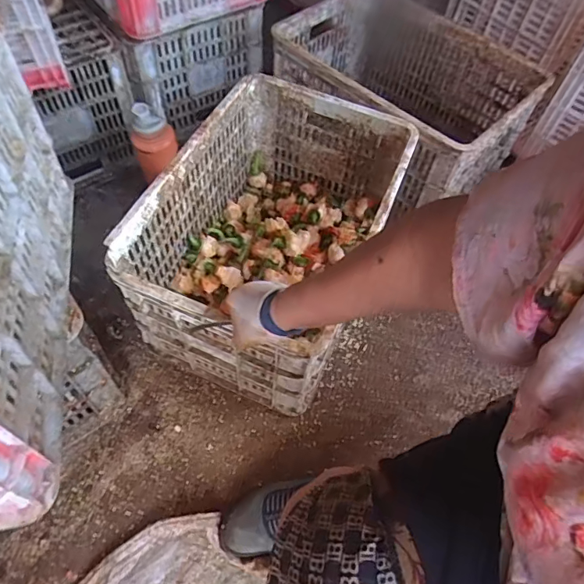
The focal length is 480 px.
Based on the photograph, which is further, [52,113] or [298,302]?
[52,113]

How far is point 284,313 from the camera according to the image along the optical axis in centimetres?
54.9

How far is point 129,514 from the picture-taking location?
30.53 inches

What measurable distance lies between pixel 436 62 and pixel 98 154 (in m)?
0.821

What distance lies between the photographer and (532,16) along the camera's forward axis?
3.301 ft

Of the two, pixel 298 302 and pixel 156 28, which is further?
pixel 156 28

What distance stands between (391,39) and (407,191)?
501 mm

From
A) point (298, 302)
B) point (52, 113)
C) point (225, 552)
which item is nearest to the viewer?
point (298, 302)

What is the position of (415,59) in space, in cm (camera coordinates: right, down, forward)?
(30.3, -56.8, 117.7)

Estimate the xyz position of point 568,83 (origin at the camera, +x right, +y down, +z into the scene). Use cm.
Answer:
(57.9, -43.5, 100.7)

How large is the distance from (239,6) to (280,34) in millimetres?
126

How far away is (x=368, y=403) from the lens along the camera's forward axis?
893 mm

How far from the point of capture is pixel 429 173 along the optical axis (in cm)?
92.3

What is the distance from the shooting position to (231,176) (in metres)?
1.011

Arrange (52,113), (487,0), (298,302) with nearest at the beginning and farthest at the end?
1. (298,302)
2. (52,113)
3. (487,0)

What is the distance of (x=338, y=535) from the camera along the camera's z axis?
344mm

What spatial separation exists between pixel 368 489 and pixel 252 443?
505mm

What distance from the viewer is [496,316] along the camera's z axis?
31.2cm

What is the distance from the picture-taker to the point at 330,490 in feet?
1.263

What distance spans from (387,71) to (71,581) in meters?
1.283

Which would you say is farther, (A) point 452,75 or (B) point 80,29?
(A) point 452,75

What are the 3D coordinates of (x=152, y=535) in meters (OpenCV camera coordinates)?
(-0.217, 0.379, 0.751)

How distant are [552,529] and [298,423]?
2.112ft
